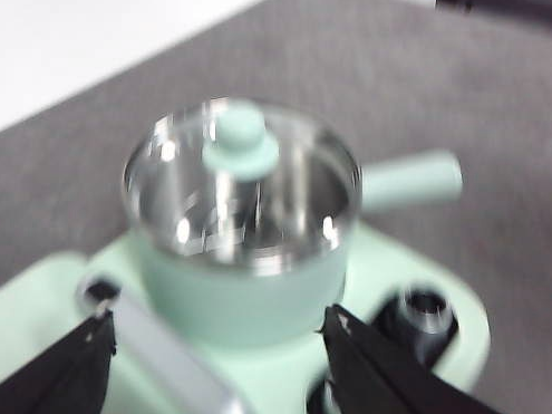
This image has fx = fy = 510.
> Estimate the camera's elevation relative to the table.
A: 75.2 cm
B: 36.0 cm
B
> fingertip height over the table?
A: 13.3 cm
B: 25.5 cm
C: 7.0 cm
B
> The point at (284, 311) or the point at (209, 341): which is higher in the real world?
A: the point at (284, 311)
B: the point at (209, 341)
A
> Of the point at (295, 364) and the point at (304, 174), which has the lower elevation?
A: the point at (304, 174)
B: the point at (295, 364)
B
